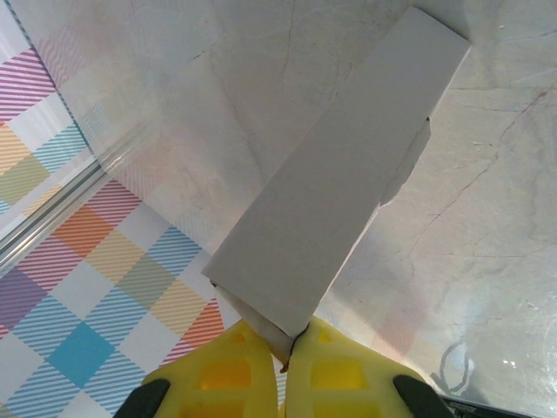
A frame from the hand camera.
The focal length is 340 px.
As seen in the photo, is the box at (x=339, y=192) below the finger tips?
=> No.
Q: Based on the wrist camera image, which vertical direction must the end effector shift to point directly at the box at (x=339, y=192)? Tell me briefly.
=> In the gripper's camera frame, the direction toward the box at (x=339, y=192) is up.
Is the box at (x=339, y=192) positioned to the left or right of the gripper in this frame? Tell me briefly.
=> Relative to my fingers, the box at (x=339, y=192) is on my right.
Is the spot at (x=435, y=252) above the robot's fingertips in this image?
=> Yes.
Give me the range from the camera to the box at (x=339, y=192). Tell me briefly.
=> The box at (x=339, y=192) lies at roughly 3.8 inches from the camera.
